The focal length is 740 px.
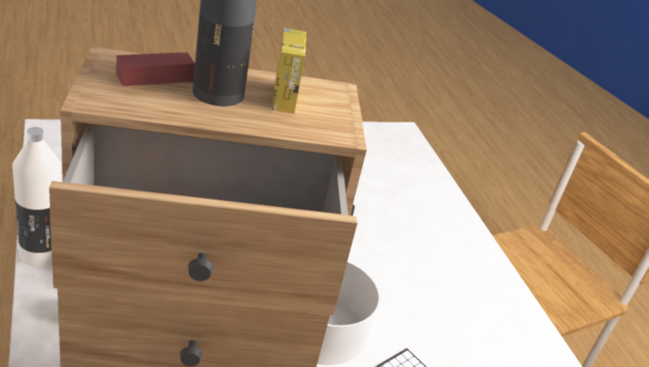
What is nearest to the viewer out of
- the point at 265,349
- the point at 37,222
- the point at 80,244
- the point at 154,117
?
the point at 80,244

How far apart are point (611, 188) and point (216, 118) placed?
175.8cm

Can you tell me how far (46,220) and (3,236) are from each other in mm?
1409

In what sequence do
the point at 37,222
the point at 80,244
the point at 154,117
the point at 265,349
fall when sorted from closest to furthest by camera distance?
the point at 80,244 < the point at 154,117 < the point at 265,349 < the point at 37,222

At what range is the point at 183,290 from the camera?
0.849 metres

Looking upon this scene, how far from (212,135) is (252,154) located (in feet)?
0.273

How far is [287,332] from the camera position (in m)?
0.922

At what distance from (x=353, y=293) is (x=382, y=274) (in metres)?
0.155

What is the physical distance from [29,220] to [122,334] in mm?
661

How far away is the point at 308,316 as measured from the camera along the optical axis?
90.8cm

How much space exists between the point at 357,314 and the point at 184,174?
29.13 inches

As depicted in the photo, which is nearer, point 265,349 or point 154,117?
point 154,117

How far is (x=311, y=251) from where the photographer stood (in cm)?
82.4

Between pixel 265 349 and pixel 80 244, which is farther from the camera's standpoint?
pixel 265 349

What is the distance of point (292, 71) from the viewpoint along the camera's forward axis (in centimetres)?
90.5

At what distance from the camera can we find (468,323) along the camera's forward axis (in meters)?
1.637

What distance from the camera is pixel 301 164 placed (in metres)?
0.961

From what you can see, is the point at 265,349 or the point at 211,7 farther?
the point at 265,349

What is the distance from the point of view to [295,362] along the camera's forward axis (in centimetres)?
95.5

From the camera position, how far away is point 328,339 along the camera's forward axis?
55.91 inches

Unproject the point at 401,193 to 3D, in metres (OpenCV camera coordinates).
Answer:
(0.210, 0.026, 2.007)

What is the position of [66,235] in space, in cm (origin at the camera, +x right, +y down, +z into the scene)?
(-27.9, 5.7, 79.5)

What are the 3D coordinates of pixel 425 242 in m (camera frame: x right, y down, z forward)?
(0.252, 0.149, 1.847)
